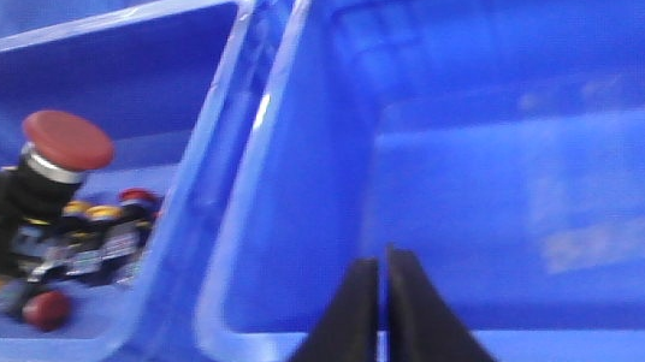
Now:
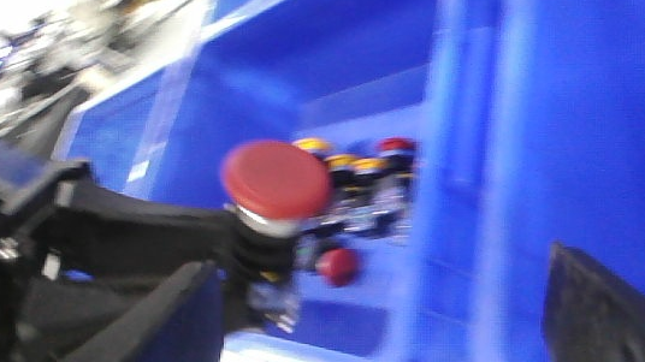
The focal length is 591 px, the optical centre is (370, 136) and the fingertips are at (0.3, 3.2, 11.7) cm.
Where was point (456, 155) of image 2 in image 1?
[206, 185]
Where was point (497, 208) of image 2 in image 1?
[235, 213]
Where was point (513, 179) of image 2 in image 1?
[251, 195]
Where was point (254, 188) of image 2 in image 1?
[49, 134]
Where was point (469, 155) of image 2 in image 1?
[216, 185]
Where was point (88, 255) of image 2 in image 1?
out of view
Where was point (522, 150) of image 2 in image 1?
[262, 177]
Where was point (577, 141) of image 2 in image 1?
[302, 184]
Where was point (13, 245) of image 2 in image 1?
out of view
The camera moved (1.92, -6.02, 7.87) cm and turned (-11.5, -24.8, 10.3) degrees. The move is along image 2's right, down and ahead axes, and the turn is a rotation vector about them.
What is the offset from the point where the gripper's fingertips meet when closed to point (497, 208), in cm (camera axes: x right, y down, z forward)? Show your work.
Match in image 1: (235, 213)
Lens distortion: small
Corrected for the turn = (235, 213) rotated by (11.5, 24.8, -10.3) degrees = (500, 92)
Parallax in y = 92 − 208 = -116 px
Pixels from centre = 92 − 136 = -44 px
Depth = (focal length × move down − pixels from centre × move ahead) ÷ parallax = (591 × (-6.02) − (-44) × 7.87) ÷ (-116) = (-3557.82 − (-346.28)) ÷ (-116) = -3211.54 ÷ (-116) = 27.7 cm
Right of the camera = (x − centre x) × depth ÷ focal length = (497 − 370) × 27.7 ÷ 591 = 6.0 cm
Down from the camera = (y − centre y) × depth ÷ focal length = (208 − 136) × 27.7 ÷ 591 = 3.4 cm
From the fingertips = (right, down, depth) − fingertips = (6.0, 3.4, 27.7) − (0.3, 3.2, 11.7) = (5.7, 0.2, 16.0) cm
Would the fingertips close on that exact spot? no
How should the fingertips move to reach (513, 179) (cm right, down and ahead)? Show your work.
Match in image 1: (251, 195)
Lens distortion: small
Corrected for the turn = (251, 195) rotated by (11.5, 24.8, -10.3) degrees = (512, 72)
Parallax in y = 72 − 179 = -107 px
Pixels from centre = 72 − 136 = -64 px
Depth = (focal length × move down − pixels from centre × move ahead) ÷ parallax = (591 × (-6.02) − (-64) × 7.87) ÷ (-107) = (-3557.82 − (-503.68)) ÷ (-107) = -3054.14 ÷ (-107) = 28.5 cm
Right of the camera = (x − centre x) × depth ÷ focal length = (513 − 370) × 28.5 ÷ 591 = 6.9 cm
Down from the camera = (y − centre y) × depth ÷ focal length = (179 − 136) × 28.5 ÷ 591 = 2.1 cm
From the fingertips = (right, down, depth) − fingertips = (6.9, 2.1, 28.5) − (0.3, 3.2, 11.7) = (6.6, -1.1, 16.8) cm
Would the fingertips close on that exact spot? no
